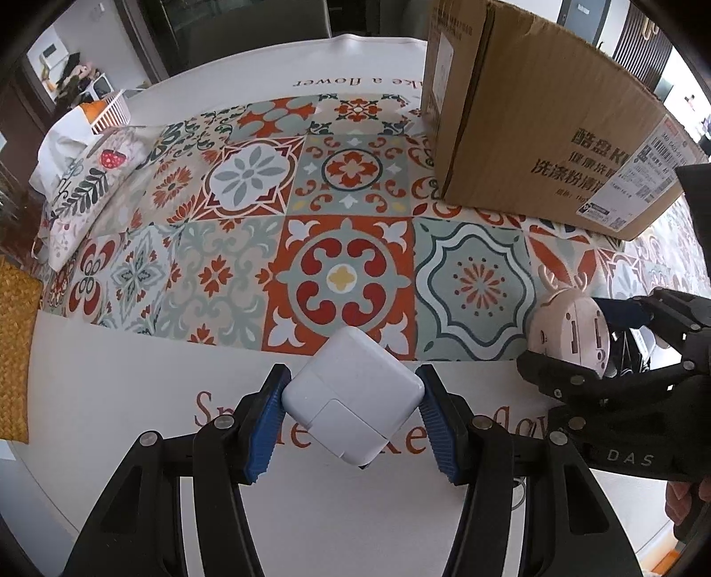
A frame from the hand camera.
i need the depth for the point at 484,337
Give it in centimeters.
The depth is 15.8 cm.

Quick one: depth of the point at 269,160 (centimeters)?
Looks like 21.7 cm.

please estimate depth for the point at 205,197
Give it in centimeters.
About 20.7 cm.

